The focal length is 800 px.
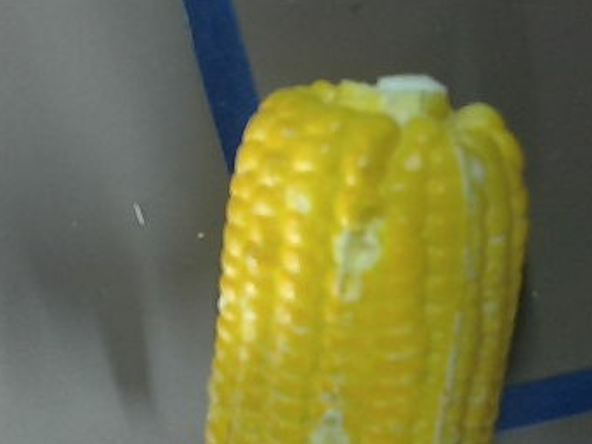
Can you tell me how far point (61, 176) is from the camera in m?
0.170

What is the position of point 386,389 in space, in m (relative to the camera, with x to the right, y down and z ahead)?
(0.014, 0.026, 0.126)

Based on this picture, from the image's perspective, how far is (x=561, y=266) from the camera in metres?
0.172

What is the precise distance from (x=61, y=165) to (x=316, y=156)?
0.070 m

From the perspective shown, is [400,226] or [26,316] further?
[26,316]

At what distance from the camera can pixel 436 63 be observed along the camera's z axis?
162 millimetres

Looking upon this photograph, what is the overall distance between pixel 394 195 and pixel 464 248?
0.013 m

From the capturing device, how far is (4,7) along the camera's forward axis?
0.162 meters

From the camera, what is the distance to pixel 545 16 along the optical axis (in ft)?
0.523

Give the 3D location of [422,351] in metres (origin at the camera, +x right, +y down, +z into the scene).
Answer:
(0.019, 0.020, 0.125)

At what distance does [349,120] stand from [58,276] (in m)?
0.083

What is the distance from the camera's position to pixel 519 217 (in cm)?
13.2

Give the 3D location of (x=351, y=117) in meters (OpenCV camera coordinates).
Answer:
(0.009, -0.016, 0.125)

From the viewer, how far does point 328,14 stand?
0.161 m

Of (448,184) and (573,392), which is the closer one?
(448,184)

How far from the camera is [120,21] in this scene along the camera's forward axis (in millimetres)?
162

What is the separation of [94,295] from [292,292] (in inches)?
2.60

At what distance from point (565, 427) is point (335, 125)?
3.86 inches

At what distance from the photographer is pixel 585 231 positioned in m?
0.170

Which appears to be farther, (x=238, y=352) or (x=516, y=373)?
(x=516, y=373)

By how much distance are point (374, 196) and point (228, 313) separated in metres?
0.034
